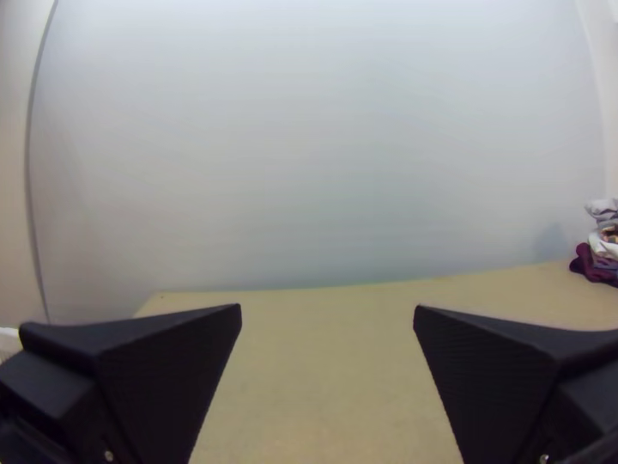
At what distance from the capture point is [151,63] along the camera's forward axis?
18.75 inches

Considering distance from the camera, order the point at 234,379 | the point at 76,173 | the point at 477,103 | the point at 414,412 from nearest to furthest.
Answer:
the point at 414,412 → the point at 234,379 → the point at 76,173 → the point at 477,103

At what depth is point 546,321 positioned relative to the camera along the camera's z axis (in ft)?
1.101

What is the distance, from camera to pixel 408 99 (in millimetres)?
561

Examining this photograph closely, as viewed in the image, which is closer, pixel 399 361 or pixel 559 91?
pixel 399 361

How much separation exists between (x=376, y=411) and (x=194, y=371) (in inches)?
8.71

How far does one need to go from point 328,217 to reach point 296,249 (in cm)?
8.9

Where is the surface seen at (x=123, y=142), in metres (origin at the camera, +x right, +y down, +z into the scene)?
(-0.381, -0.183, 0.500)

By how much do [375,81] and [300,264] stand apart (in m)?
0.408

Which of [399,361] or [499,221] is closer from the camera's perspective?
[399,361]

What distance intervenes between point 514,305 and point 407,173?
0.341 m

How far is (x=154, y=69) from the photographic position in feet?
1.575

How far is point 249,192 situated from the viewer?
1.820 ft

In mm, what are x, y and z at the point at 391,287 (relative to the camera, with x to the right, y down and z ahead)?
(151, 102, 522)

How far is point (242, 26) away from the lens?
488mm

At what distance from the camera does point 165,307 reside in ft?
1.458

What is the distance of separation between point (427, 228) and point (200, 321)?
0.615 m

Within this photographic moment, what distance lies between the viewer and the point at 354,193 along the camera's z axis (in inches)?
22.95

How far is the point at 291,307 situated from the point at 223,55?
0.491m

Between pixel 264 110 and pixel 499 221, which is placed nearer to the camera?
pixel 264 110

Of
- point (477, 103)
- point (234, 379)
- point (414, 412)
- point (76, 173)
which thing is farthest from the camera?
point (477, 103)

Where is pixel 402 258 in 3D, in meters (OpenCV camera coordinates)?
(0.204, 0.057, 0.621)

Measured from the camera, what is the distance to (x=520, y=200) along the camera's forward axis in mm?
646
